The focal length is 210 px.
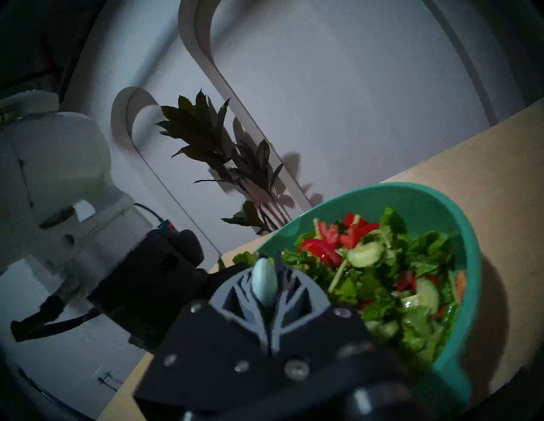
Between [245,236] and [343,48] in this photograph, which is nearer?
[343,48]

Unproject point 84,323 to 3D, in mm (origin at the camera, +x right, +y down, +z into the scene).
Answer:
(-1626, 994, 1470)

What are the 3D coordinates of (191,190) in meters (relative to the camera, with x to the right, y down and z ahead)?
(-0.802, -0.206, 2.099)

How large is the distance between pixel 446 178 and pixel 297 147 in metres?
1.347

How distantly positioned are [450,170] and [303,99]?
1.295m

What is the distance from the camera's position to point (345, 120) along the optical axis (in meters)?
1.324

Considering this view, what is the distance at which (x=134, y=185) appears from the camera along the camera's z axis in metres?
2.096

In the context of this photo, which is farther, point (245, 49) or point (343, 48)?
point (245, 49)

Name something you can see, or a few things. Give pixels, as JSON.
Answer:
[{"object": "spoon", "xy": [264, 282]}, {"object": "bowl", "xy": [468, 241]}]

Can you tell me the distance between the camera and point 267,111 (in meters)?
1.482

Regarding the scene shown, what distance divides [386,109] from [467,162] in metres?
1.019

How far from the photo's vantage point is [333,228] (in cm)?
23.5

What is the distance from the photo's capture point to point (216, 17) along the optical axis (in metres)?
1.248

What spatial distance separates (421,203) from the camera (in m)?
0.157

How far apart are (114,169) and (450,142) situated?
2954 millimetres

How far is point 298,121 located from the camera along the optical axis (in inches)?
56.66

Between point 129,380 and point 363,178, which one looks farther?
point 363,178

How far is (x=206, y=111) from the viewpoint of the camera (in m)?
1.229
